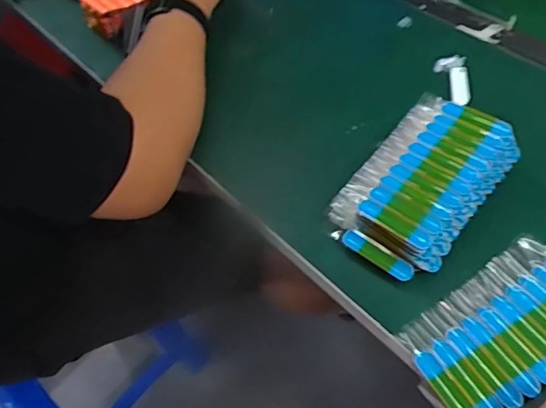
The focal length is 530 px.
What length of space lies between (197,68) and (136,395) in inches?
27.58

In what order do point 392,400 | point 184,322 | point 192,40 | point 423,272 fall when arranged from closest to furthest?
point 423,272, point 192,40, point 184,322, point 392,400

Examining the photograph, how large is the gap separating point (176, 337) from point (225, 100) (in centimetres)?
59.7

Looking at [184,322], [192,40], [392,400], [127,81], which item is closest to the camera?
[127,81]

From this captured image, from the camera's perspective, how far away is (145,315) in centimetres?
74.4

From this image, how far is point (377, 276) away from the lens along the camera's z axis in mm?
422

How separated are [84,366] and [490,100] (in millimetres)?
966

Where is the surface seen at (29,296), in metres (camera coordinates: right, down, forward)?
(-0.291, 0.111, 0.631)

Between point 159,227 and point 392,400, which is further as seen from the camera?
point 392,400

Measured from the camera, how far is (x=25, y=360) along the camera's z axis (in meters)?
0.707

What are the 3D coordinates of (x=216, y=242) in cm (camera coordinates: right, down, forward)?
(-7.4, 5.1, 69.2)

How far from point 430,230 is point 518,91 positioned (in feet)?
0.773

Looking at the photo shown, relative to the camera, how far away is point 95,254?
609mm

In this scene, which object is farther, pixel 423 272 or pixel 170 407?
pixel 170 407

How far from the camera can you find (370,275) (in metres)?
0.424

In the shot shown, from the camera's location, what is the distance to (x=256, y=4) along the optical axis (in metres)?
0.661

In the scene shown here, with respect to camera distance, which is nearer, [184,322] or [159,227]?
[159,227]

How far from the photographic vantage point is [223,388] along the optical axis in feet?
3.531

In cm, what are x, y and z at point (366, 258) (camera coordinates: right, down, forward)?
(7.6, 4.4, 42.6)

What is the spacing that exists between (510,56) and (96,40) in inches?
19.16

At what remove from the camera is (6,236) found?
0.523 metres

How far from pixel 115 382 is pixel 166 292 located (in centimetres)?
56.0

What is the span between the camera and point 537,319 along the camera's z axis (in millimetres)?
387
